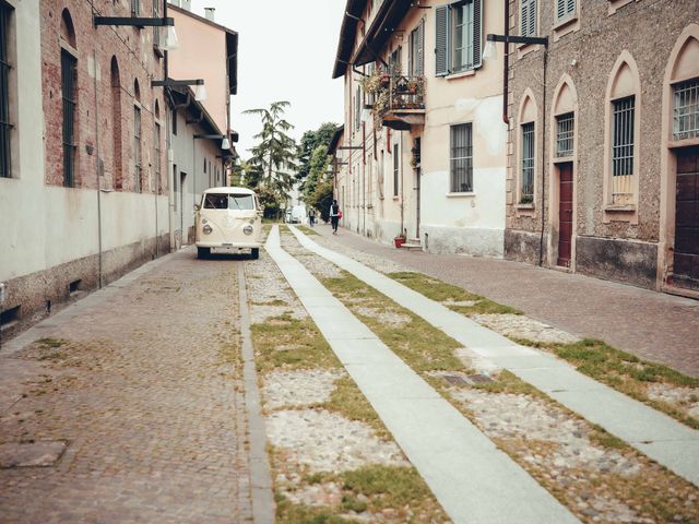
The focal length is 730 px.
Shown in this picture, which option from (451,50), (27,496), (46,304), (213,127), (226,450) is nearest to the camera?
(27,496)

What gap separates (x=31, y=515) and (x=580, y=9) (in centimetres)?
1370

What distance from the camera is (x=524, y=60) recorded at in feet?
55.5

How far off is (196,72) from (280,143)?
1465 inches

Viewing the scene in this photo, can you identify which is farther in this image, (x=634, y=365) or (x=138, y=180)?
(x=138, y=180)

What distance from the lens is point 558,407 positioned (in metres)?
5.31

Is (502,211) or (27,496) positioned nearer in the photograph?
(27,496)

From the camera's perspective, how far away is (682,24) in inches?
432

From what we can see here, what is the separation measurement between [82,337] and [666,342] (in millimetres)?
6292

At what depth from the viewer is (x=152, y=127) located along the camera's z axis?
18719 mm

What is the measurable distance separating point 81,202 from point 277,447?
8039 mm

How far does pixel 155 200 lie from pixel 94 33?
6.73m

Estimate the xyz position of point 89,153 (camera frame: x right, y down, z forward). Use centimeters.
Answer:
(-429, -179, 1194)

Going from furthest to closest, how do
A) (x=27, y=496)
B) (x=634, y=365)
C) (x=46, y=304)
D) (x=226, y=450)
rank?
(x=46, y=304), (x=634, y=365), (x=226, y=450), (x=27, y=496)

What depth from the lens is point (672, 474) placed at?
3.97m

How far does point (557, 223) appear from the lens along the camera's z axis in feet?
50.7

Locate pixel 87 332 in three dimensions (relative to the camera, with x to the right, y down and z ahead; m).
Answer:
(-3.01, 0.81, 8.34)

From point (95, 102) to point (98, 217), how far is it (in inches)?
79.3

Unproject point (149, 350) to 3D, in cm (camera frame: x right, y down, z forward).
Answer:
(-201, 89, 729)

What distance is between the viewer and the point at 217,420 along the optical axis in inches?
196

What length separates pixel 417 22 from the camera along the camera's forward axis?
22.4 meters

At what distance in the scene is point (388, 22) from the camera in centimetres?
2458

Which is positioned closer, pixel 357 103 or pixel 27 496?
pixel 27 496
